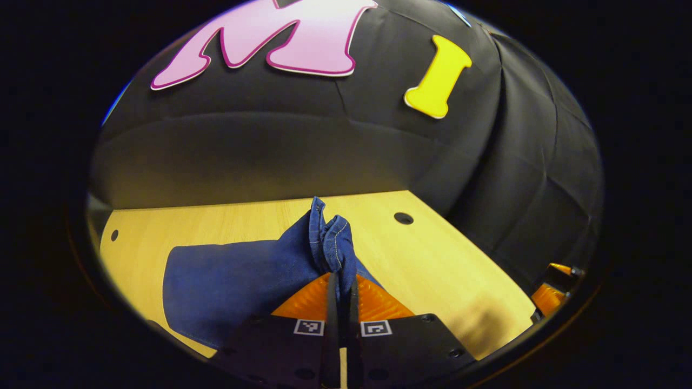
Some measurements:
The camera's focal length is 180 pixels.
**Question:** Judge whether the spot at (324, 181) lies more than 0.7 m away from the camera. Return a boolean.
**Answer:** False

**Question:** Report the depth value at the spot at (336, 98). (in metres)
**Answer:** 0.25 m.

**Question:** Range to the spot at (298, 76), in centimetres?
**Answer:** 20 cm.

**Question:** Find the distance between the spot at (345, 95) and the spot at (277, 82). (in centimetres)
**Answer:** 12 cm.

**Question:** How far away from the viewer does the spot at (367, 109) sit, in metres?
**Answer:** 0.29 m.

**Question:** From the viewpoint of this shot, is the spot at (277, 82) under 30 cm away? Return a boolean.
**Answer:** True

